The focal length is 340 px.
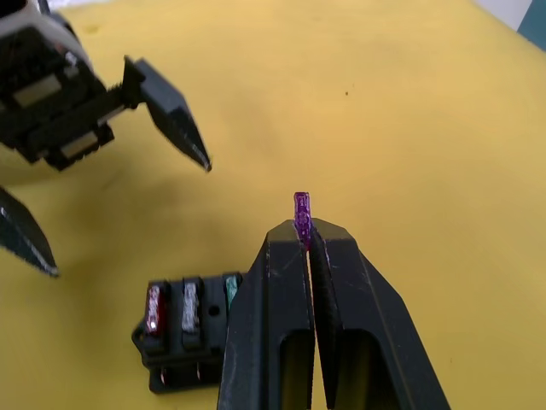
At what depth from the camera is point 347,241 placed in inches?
3.13

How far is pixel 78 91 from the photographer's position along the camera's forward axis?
161 millimetres

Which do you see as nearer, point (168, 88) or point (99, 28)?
point (168, 88)

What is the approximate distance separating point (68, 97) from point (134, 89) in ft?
0.10

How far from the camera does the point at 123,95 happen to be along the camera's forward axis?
0.17 metres

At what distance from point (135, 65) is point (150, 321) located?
11.7cm

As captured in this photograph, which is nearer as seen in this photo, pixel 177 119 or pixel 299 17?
pixel 177 119

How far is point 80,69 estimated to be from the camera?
159mm

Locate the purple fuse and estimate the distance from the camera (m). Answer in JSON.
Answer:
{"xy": [300, 215], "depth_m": 0.097}

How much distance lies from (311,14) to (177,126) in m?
0.26

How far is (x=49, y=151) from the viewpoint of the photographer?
0.529ft

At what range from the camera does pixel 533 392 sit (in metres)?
0.13

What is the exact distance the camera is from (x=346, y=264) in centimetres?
7.2

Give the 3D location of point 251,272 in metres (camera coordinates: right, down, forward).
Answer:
(-0.005, 0.015, 0.073)

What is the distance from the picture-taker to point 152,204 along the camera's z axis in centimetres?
19.3

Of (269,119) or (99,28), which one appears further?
(99,28)

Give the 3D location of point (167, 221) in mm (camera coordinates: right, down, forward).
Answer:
(-59, 11, 186)

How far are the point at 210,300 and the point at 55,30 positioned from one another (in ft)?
0.47
